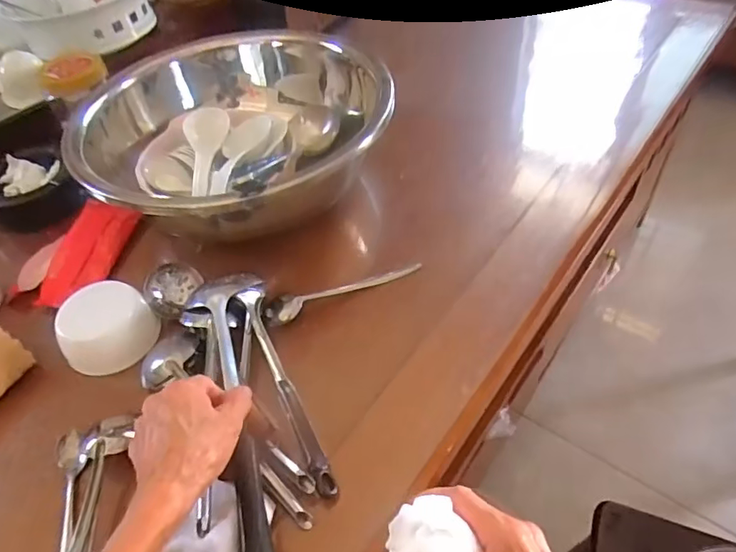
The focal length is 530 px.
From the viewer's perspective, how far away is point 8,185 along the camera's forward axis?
68.8 cm

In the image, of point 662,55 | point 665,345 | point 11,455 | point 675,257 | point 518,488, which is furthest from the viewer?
point 675,257

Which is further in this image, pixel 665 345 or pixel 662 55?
pixel 665 345

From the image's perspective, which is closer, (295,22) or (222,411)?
(222,411)

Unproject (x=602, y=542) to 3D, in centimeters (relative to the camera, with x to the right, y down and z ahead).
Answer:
(25.9, 29.4, 58.3)

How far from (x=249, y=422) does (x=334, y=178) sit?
317 millimetres

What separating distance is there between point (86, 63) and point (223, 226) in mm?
352

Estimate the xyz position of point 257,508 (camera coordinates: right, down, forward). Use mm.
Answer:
(-81, 172, 389)

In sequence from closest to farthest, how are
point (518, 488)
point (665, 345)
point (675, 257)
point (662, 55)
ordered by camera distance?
point (518, 488)
point (662, 55)
point (665, 345)
point (675, 257)

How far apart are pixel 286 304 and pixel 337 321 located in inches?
2.21

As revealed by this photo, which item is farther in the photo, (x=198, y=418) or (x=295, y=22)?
(x=295, y=22)

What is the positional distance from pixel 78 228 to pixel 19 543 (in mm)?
352

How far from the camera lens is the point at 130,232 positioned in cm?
64.0

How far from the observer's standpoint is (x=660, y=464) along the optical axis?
0.897 metres

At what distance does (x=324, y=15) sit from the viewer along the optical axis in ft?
3.108

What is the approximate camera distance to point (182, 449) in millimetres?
347

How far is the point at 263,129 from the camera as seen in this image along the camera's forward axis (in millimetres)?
675

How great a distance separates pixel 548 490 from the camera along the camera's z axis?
2.788ft

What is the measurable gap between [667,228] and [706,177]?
0.901 ft

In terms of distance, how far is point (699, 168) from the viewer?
1516 millimetres

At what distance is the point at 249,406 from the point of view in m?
0.421

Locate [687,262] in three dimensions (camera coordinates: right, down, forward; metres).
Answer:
(0.740, -0.031, 1.223)

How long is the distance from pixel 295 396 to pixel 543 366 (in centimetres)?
57.8
